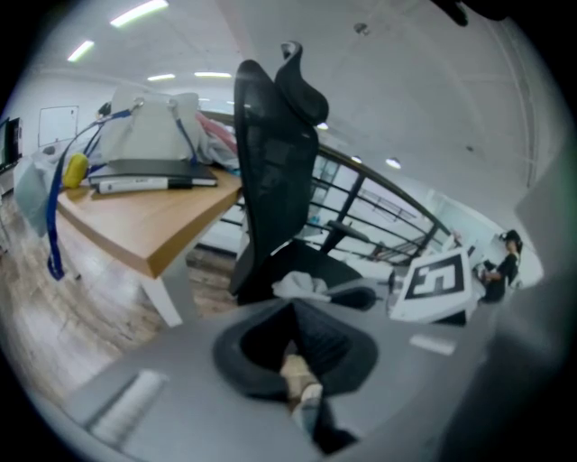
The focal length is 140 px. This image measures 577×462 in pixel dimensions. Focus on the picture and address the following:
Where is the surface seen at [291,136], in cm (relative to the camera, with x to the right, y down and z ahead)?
(0.7, -28.0, 34.9)

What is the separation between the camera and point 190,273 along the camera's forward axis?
78.8cm

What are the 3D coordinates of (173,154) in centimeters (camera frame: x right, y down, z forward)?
(-26.9, -18.0, 23.2)

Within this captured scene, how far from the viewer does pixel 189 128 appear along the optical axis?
0.770 feet

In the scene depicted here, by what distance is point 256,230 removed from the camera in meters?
0.292

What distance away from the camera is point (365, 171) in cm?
87.9

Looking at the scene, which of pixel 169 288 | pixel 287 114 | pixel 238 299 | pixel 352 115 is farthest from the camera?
pixel 352 115

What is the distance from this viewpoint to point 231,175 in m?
0.326

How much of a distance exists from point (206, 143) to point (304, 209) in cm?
45.1

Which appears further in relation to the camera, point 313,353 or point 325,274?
point 325,274

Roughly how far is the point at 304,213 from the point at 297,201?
11.6 cm

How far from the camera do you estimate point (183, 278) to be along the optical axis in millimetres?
157

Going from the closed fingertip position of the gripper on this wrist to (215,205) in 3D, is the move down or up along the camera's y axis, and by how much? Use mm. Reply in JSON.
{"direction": "up", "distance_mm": 90}

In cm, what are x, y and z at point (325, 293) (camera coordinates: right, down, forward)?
(5.2, 9.1, 18.6)

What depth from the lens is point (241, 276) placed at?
1.120 feet

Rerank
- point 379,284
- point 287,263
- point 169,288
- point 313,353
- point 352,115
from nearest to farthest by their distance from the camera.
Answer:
point 313,353, point 169,288, point 379,284, point 287,263, point 352,115

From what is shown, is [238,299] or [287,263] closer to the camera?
[238,299]

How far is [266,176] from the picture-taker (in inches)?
11.46

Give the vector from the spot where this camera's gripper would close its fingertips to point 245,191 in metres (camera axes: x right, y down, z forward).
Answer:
(-0.090, -0.130, 0.134)

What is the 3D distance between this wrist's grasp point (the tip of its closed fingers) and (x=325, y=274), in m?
0.536

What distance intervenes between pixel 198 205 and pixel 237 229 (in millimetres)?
1072

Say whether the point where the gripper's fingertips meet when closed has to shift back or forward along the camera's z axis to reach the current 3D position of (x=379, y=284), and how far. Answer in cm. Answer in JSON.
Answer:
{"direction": "forward", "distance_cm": 4.6}

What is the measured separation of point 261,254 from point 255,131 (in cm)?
28.2

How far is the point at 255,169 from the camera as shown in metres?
0.249

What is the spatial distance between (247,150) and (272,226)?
8.31 inches

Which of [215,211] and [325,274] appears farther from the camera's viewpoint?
[325,274]

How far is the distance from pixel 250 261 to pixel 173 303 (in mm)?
202
